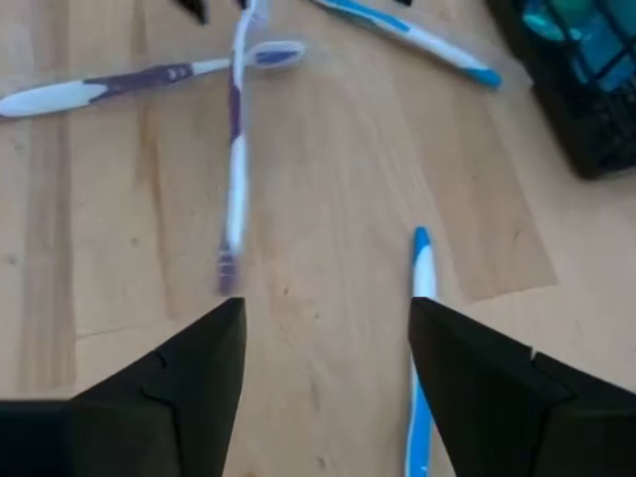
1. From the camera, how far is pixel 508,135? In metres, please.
Estimated at 0.244 metres.
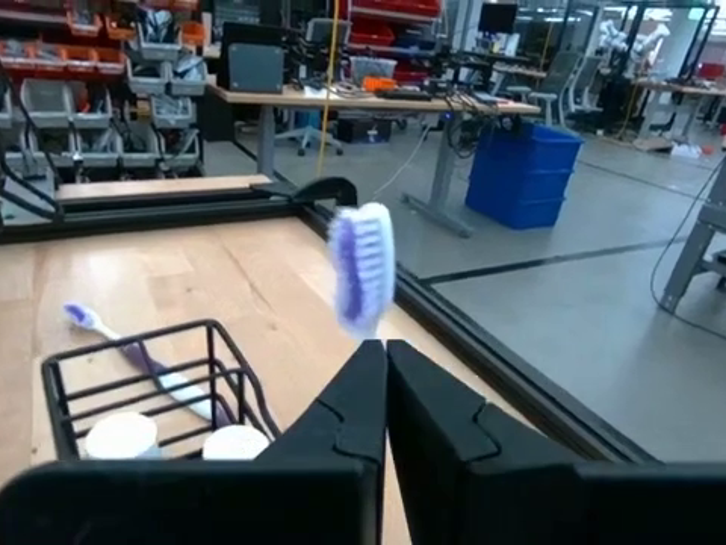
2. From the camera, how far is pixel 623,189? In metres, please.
Estimated at 4.369 metres.
